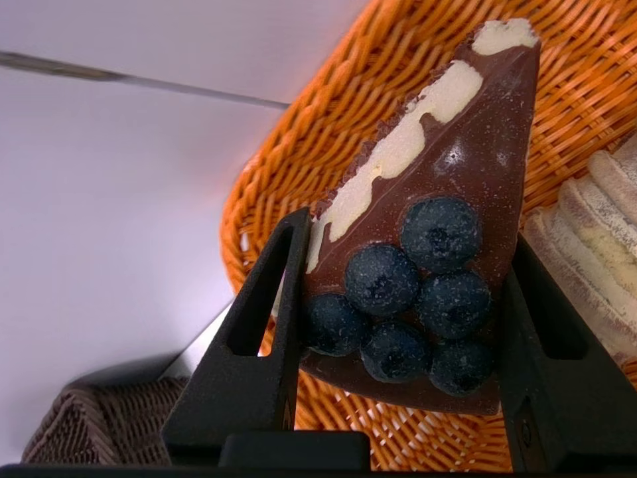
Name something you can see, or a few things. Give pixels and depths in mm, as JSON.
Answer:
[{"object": "blueberry-topped chocolate cake wedge", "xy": [455, 160], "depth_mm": 89}]

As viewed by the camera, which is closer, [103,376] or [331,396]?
[331,396]

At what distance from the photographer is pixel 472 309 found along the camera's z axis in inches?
3.63

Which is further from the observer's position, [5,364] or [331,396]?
[5,364]

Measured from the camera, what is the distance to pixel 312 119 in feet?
0.583

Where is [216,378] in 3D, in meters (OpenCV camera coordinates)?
(-0.018, 0.026, 0.080)

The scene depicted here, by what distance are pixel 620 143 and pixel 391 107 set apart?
93mm

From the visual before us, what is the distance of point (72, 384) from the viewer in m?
0.381

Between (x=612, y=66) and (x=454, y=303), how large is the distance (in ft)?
0.458

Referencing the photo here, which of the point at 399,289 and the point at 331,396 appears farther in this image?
the point at 331,396

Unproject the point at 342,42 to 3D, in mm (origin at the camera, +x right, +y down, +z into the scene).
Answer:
(9, -74, 162)

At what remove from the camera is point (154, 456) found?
0.354m

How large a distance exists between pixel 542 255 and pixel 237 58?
130mm

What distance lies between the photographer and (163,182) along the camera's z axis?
197 mm

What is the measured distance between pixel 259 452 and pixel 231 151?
0.511ft

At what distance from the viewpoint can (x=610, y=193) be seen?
0.134 metres

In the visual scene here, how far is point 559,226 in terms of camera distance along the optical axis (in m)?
0.148

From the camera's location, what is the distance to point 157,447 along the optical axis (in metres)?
0.361
